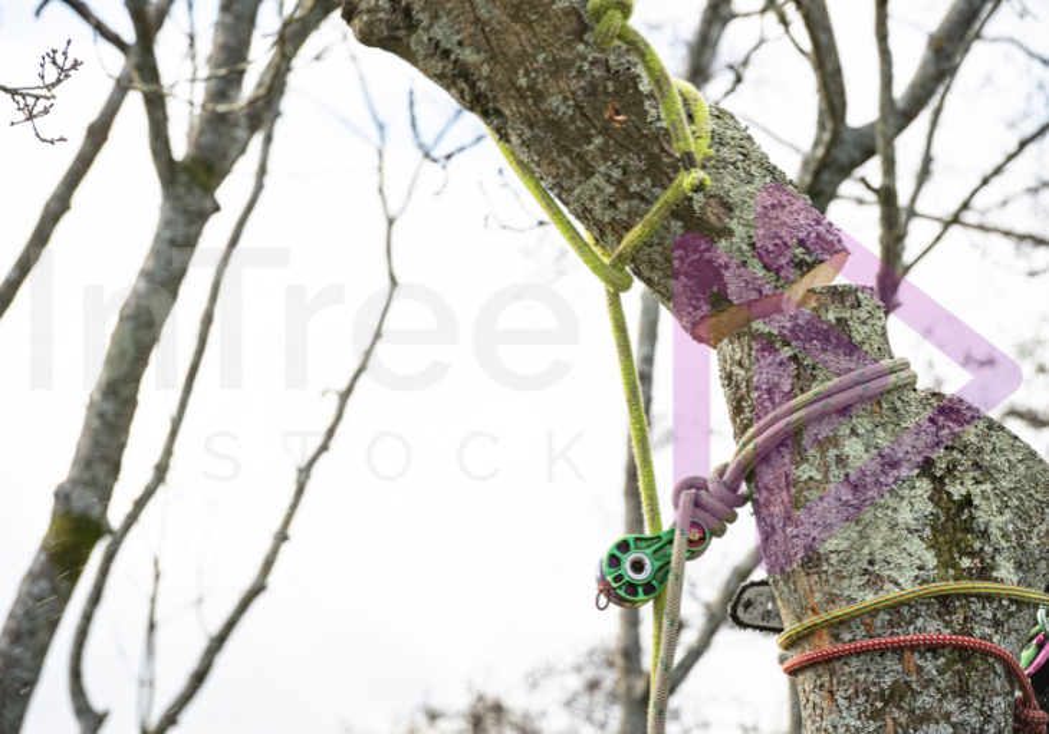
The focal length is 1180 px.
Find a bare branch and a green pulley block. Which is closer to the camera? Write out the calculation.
Bare branch: pixel (713, 618), depth ≈ 235.2 cm
Green pulley block: pixel (644, 565), depth ≈ 100.1 cm
Comparison: 100.1 < 235.2
Answer: green pulley block
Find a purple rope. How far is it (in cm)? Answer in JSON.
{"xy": [776, 431], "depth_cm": 92.7}
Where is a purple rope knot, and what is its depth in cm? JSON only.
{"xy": [710, 502], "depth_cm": 98.3}
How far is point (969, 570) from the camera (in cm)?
90.1
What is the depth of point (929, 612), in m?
0.88
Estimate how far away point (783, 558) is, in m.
0.93
